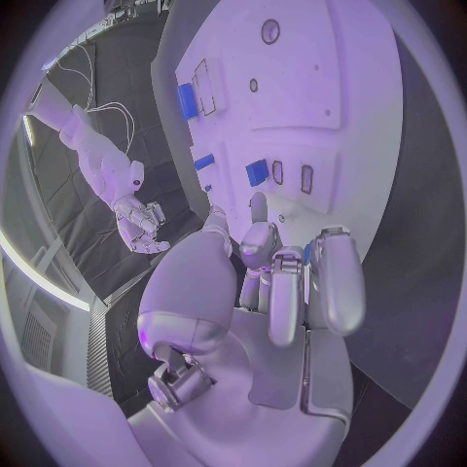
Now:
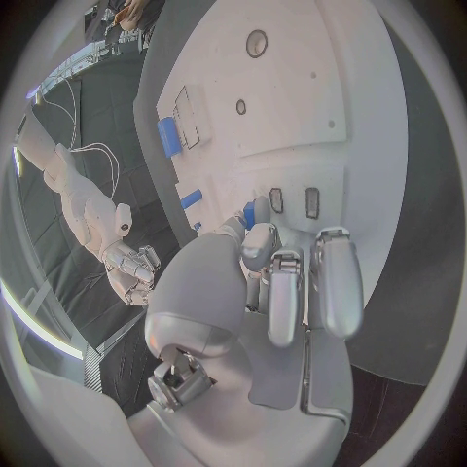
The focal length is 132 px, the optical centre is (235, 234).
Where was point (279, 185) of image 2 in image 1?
[281, 159]
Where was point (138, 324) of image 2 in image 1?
[145, 279]
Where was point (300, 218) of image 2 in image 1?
[296, 191]
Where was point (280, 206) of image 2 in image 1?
[280, 178]
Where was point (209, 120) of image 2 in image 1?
[225, 92]
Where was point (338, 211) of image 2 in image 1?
[328, 190]
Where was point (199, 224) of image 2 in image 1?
[210, 186]
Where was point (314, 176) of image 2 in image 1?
[310, 156]
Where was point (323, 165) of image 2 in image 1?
[318, 148]
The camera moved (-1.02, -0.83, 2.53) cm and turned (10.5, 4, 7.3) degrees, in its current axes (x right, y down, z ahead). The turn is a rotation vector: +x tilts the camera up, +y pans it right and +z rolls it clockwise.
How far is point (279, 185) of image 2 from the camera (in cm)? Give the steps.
In image 1: (281, 159)
Lens distortion: too large to triangulate
Depth ≈ 13.0 cm
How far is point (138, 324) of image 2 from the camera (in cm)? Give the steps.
In image 1: (145, 279)
Lens distortion: too large to triangulate
Depth ≈ 86.0 cm
